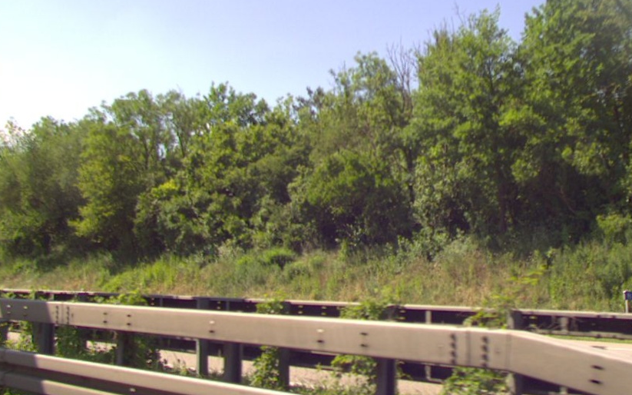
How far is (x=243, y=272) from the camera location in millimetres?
40769

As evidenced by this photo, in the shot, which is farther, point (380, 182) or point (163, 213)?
point (163, 213)

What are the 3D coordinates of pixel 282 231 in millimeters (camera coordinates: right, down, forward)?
(-1880, 1885, 43571)

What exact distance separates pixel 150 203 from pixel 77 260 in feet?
37.6

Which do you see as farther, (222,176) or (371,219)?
(222,176)

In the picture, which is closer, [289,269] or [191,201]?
[289,269]

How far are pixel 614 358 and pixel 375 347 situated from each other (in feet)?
48.2

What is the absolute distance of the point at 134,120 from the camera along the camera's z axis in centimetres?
5503

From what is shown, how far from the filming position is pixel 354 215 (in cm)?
4295

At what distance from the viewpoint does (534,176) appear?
1213 inches

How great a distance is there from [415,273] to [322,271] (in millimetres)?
5957

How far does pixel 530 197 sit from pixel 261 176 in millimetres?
18062

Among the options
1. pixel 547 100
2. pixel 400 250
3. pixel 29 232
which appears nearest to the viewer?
pixel 400 250

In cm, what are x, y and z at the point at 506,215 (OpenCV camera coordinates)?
(898, 81, 3570)

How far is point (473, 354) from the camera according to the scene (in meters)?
16.0

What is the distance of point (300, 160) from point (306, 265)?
1021 cm

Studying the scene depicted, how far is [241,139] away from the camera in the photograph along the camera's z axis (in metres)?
49.2

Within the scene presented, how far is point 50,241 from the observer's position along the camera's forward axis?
6667 cm

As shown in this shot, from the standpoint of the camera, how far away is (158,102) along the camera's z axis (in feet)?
186

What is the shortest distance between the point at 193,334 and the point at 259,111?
43.8m

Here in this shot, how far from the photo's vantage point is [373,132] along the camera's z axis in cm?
4853

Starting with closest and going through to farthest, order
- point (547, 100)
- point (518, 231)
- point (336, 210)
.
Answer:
point (518, 231)
point (547, 100)
point (336, 210)

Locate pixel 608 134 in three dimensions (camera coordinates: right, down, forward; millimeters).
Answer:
(13173, -2739, 34039)
